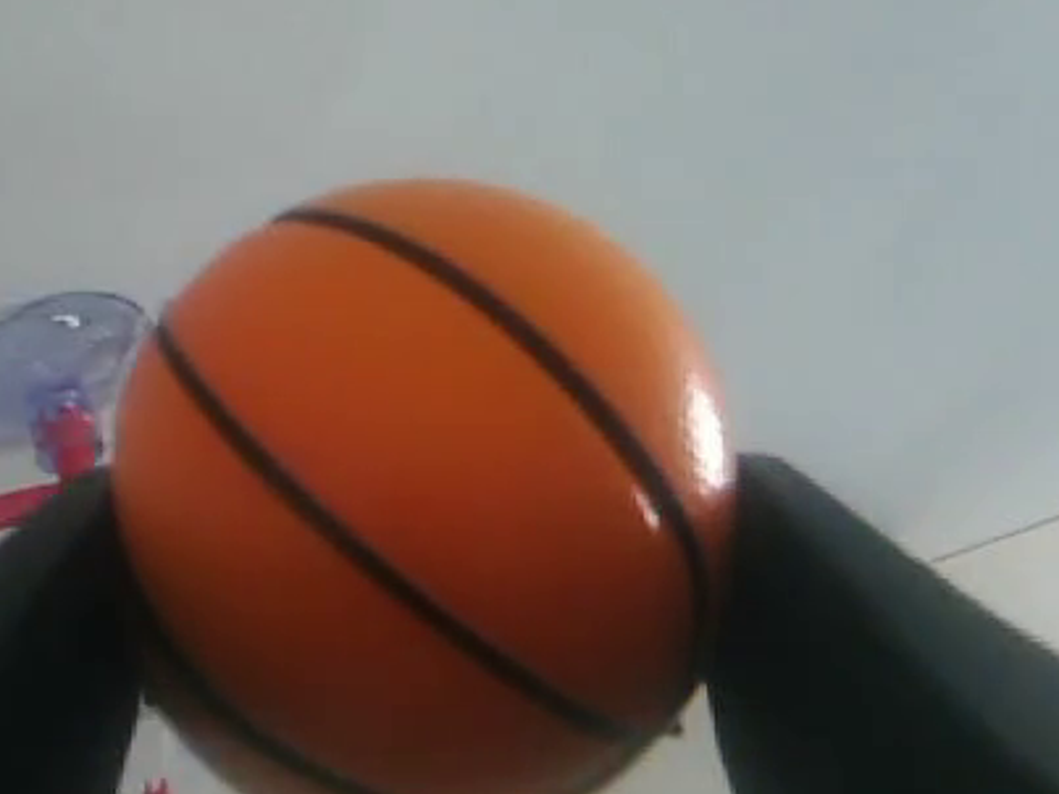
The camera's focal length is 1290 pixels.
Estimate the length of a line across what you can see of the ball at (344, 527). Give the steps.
True size ≈ 5.2 cm
Edge pixels: (131, 570), (729, 452)
Size in pixels = √((729 − 131)² + (570 − 452)²) = 610 px
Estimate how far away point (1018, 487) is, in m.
0.887
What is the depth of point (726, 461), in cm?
11.3
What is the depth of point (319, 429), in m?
0.101
